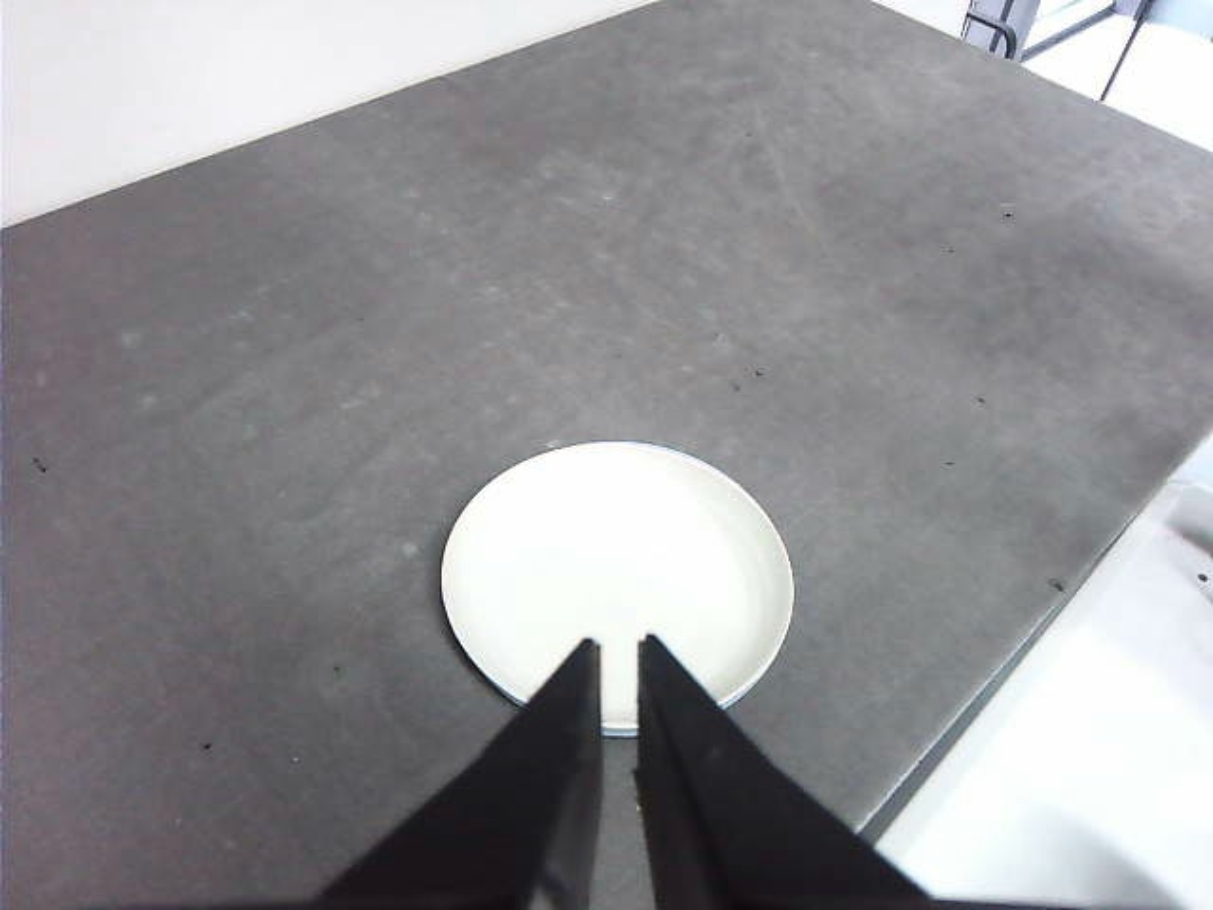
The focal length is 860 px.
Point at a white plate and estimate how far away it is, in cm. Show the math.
Pixel: (603, 541)
Edge pixels: (457, 637), (776, 532)
Apparent size = √((776 − 457)² + (637 − 532)²) = 336 px
Physical size ≈ 20.3 cm
Depth = focal length × physical size / apparent size = 860 × 20.3 / 336 = 52.0 cm
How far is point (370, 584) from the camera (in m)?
0.516
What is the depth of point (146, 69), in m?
0.727
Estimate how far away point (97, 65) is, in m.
0.699
